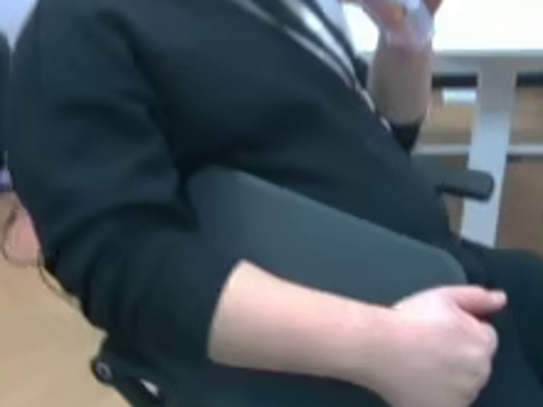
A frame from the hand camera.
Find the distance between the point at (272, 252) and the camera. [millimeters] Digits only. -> 764
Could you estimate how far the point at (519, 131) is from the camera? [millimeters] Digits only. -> 2909
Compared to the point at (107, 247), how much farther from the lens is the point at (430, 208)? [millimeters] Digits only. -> 218
